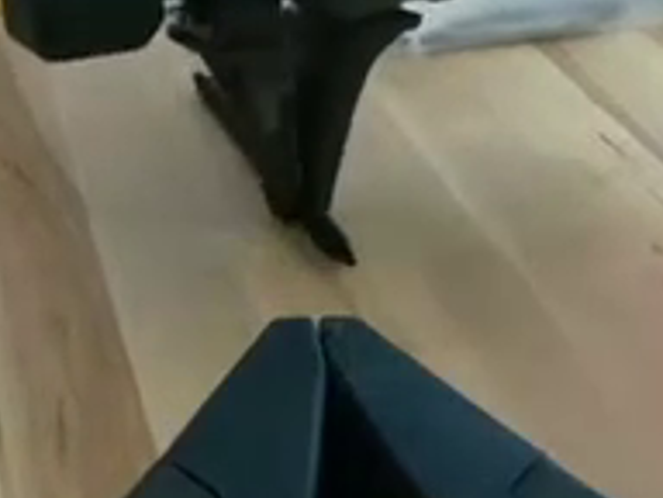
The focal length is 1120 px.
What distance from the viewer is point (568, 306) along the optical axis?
0.376 m

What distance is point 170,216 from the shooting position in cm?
40.6

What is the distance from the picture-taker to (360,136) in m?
0.458

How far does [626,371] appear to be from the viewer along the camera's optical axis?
353mm

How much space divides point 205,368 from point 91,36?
107mm

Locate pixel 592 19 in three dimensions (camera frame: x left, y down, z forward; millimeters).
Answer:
(-122, -110, 540)

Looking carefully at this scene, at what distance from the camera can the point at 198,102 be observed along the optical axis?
0.477 metres

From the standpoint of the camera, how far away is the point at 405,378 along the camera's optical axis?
0.300 ft

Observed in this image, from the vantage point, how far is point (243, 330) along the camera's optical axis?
358 mm

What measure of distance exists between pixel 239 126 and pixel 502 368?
12.7 centimetres

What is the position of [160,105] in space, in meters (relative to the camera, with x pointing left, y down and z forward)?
(0.074, -0.062, 0.472)

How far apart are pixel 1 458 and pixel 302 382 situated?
24.0 cm

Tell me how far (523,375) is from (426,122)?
15.1 centimetres

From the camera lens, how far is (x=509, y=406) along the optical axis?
0.337 metres

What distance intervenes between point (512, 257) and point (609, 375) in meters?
0.062

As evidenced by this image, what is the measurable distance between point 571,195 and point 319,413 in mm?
358

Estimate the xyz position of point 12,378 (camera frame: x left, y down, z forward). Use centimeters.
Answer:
(9.6, 3.9, 33.3)

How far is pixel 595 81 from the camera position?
506mm
